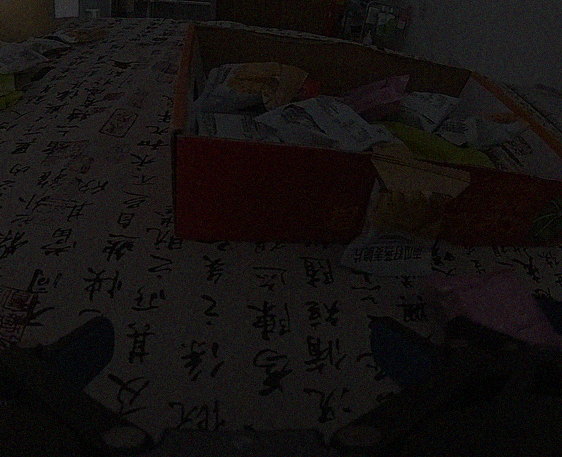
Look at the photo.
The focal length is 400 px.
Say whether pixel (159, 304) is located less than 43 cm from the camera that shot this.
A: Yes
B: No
A: Yes
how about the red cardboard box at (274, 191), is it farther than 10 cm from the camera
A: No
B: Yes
B: Yes
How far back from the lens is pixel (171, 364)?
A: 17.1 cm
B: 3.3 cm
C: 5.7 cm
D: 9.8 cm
A: 17.1 cm
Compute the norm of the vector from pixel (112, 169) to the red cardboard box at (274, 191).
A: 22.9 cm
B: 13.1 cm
B: 13.1 cm
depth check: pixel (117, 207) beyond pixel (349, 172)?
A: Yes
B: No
A: Yes
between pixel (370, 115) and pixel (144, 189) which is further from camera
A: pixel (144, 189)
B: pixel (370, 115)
B: pixel (370, 115)
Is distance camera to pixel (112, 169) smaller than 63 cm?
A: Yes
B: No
A: Yes
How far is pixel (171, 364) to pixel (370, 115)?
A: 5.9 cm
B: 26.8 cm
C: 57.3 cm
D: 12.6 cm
B: 26.8 cm
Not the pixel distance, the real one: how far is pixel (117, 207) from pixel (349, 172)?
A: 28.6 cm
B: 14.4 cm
B: 14.4 cm
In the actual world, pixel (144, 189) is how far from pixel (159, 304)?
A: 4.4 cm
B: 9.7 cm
B: 9.7 cm
